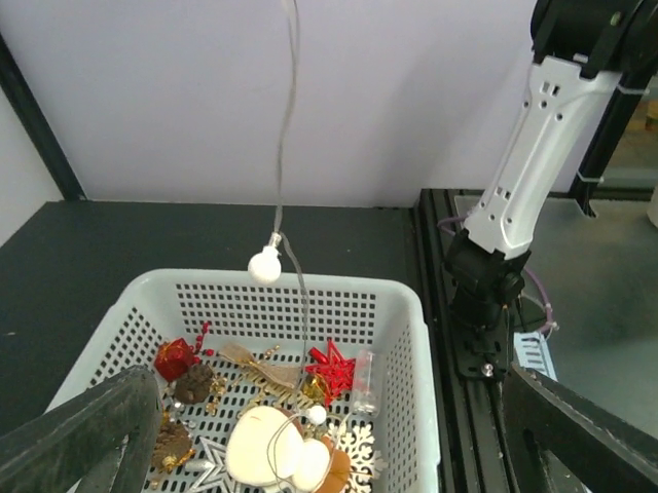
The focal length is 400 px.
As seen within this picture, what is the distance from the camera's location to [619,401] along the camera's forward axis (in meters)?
0.472

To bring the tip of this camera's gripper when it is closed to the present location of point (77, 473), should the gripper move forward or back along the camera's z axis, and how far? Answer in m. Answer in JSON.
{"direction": "back", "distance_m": 0.029}

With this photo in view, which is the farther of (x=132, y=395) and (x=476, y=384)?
(x=476, y=384)

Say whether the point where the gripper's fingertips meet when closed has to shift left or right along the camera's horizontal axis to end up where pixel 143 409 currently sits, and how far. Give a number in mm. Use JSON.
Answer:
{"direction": "left", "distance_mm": 41}

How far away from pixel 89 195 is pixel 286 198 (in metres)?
0.433

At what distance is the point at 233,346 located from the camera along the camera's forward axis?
51.7 centimetres

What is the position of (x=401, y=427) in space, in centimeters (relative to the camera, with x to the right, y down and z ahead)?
(6.9, 17.4, 39.2)

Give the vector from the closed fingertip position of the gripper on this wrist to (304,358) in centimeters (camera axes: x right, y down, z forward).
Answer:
(-3.3, 10.6, 41.7)

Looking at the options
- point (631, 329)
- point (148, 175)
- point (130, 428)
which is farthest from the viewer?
point (148, 175)

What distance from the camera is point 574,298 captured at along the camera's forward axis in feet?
1.919

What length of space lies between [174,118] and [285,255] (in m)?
0.333

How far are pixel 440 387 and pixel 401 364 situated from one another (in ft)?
0.290

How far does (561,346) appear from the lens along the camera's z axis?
0.526m

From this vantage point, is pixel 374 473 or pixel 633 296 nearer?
pixel 374 473

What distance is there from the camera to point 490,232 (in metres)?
0.432

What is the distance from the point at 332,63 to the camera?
2.129 feet

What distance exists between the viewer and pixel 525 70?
638mm

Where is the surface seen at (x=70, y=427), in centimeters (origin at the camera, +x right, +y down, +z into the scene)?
(-4.2, 2.9, 6.4)

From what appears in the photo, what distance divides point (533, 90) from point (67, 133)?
0.805 meters

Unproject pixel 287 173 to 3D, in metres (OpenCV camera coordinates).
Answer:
(-0.084, -0.149, 0.791)

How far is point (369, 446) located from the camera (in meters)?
0.430

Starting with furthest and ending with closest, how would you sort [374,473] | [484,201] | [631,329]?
[631,329] → [484,201] → [374,473]

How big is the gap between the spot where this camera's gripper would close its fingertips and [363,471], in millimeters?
365

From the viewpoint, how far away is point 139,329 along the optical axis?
0.475m

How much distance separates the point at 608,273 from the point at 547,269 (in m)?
0.094

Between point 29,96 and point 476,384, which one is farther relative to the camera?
point 29,96

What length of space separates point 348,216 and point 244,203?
0.243 metres
